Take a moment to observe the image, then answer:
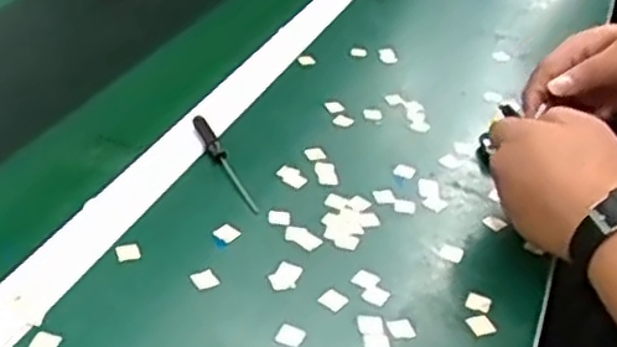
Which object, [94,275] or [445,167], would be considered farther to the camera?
[445,167]

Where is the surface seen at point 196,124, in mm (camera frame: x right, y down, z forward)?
(-99, -43, 708)

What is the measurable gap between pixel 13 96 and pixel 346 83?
4.899ft

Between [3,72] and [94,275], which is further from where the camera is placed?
[3,72]

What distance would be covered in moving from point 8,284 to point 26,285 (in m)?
0.014

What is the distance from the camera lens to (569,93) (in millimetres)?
652

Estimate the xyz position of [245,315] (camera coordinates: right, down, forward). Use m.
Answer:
(-0.042, 0.096, 0.543)

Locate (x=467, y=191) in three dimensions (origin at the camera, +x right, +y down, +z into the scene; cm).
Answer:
(13.4, 1.6, 69.6)

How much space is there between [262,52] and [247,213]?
0.994ft

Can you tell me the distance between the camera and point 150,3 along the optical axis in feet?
6.113

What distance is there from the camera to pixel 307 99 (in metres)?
0.788

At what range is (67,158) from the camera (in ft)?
2.200

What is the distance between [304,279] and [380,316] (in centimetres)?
6.0

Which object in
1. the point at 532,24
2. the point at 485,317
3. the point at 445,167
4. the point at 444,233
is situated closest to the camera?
the point at 485,317

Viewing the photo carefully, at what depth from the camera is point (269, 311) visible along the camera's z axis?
1.788ft

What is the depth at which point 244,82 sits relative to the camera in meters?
0.810

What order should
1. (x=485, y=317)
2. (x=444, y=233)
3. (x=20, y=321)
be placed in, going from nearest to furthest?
(x=20, y=321)
(x=485, y=317)
(x=444, y=233)

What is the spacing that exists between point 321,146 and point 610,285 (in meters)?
0.281

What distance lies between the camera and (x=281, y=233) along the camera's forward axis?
0.613 metres

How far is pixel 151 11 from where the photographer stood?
6.207 feet

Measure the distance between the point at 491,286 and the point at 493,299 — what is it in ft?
0.043

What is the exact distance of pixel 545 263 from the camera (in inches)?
24.44

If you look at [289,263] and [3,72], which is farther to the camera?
[3,72]
